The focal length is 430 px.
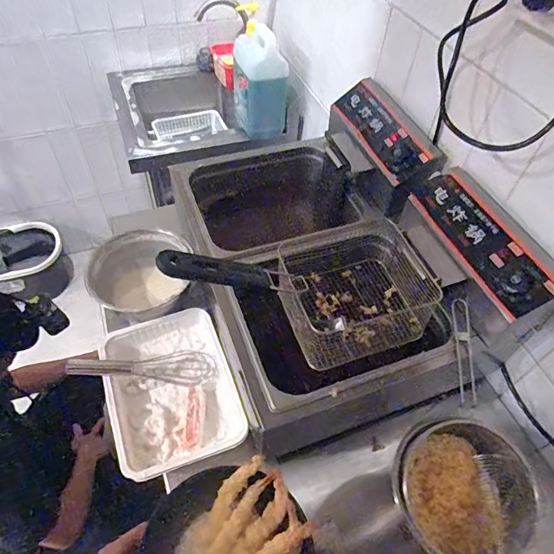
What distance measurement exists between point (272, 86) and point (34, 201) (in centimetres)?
143.4

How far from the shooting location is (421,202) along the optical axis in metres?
0.724

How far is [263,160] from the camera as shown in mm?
921

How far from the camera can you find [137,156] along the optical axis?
123.3 cm

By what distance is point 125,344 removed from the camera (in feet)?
2.619

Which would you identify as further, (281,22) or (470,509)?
(281,22)

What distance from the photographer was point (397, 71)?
0.814m

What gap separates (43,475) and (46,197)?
4.713 feet

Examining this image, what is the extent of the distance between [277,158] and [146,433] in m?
0.598

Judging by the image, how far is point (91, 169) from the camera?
1.972 m

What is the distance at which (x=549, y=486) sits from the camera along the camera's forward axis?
69.7 centimetres

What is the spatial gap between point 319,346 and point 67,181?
5.921 feet

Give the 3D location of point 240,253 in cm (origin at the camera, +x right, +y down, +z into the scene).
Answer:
(-6.4, -4.1, 75.1)

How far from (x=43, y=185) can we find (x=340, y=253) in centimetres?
178.1

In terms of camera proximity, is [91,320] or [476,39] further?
[91,320]

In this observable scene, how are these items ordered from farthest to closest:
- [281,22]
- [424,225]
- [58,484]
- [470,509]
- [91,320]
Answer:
[91,320]
[281,22]
[58,484]
[424,225]
[470,509]

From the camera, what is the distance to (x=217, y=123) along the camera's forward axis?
1705 millimetres

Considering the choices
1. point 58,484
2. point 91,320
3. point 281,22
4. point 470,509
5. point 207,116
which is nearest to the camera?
point 470,509

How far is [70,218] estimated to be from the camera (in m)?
2.076

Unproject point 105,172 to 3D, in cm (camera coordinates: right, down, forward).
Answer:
(-79.5, -48.5, 198.2)

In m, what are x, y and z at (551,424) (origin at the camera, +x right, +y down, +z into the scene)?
(0.443, 0.238, 0.691)

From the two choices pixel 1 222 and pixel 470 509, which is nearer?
pixel 470 509

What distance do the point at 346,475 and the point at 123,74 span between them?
4.947ft
